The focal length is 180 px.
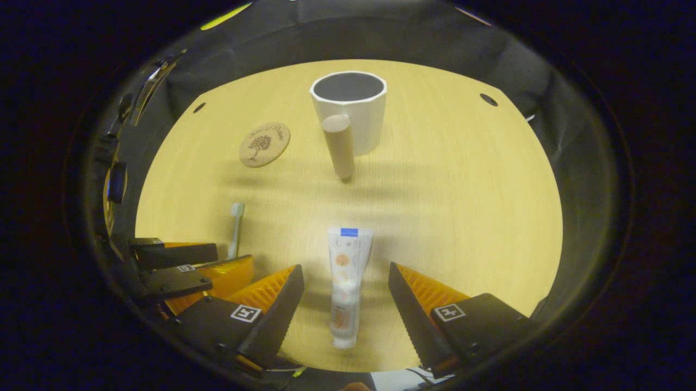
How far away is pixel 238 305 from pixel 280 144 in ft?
0.80

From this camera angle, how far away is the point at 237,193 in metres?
0.22

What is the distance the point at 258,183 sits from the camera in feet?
0.74

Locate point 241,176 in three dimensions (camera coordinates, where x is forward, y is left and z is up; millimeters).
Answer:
(231, 166, 41)

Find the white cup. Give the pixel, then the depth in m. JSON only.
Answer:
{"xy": [350, 108], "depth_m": 0.138}

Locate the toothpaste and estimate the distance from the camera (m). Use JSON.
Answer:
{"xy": [346, 282], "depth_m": 0.162}

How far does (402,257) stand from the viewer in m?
0.18

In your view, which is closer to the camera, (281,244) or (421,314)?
(421,314)

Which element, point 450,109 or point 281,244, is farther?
point 450,109

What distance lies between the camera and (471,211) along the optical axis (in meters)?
0.19

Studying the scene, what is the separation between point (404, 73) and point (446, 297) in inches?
18.55

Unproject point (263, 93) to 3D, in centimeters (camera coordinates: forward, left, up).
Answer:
(30.4, 20.4, 28.8)

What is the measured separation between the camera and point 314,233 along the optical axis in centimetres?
19.7

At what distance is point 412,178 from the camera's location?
0.21 metres

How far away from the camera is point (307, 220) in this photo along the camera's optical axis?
20.2 centimetres

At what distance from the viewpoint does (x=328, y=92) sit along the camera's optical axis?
169 mm

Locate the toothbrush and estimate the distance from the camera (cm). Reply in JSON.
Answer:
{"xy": [235, 228], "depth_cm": 20.4}

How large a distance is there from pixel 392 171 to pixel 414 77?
30.1 centimetres

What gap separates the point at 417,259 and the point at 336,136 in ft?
0.55

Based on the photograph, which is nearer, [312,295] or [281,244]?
[312,295]
